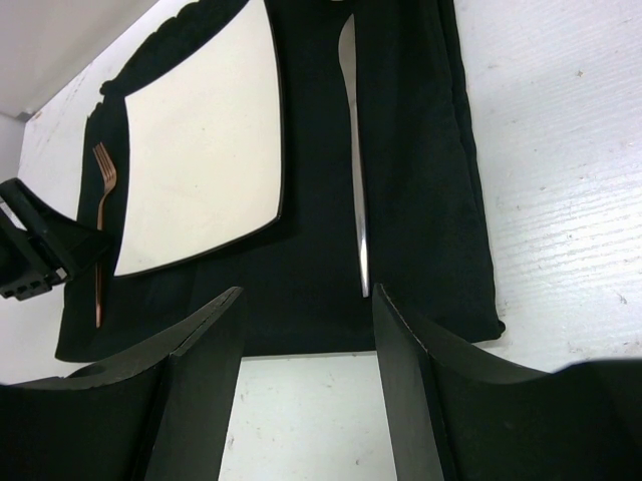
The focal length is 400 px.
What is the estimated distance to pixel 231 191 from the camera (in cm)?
32.0

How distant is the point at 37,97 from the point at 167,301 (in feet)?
1.970

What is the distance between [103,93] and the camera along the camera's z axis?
50.2 centimetres

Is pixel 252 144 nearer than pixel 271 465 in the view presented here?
No

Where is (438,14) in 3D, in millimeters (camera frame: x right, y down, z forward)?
(72, -143, 246)

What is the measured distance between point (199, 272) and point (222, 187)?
0.241 ft

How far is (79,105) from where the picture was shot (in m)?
0.593

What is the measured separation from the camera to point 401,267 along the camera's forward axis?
234mm

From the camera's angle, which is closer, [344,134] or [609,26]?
[609,26]

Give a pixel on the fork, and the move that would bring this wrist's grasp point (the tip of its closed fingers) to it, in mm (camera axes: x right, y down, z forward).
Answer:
[100, 219], offset (-248, -46, 299)

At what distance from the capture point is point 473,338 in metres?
0.203

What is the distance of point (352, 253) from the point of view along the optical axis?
0.256 m

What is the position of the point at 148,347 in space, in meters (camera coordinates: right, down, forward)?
(-0.040, 0.024, 0.090)

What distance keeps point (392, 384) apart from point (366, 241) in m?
0.148

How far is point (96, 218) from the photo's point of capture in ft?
1.513

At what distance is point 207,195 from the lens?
1.110 ft

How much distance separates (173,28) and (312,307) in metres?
0.366

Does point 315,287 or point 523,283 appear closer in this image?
point 523,283
